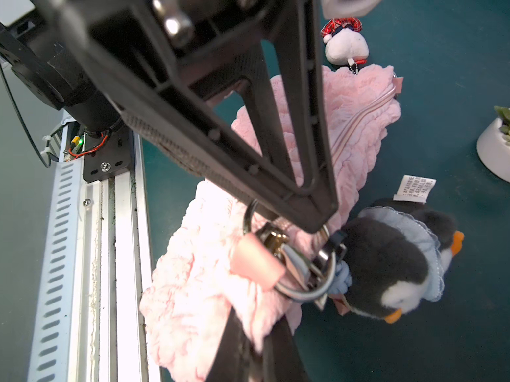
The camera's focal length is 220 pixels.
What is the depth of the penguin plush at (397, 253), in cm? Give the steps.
Physical size ≈ 9.0 cm
Opposite edges: (385, 320), (408, 201)
Size in pixels = √((408 − 385)² + (320 − 201)²) = 121 px
Depth = focal length × physical size ÷ size in pixels = 220 × 9.0 ÷ 121 = 16.4 cm
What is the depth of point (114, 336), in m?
0.225
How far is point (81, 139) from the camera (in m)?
0.351
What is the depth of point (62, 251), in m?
0.278
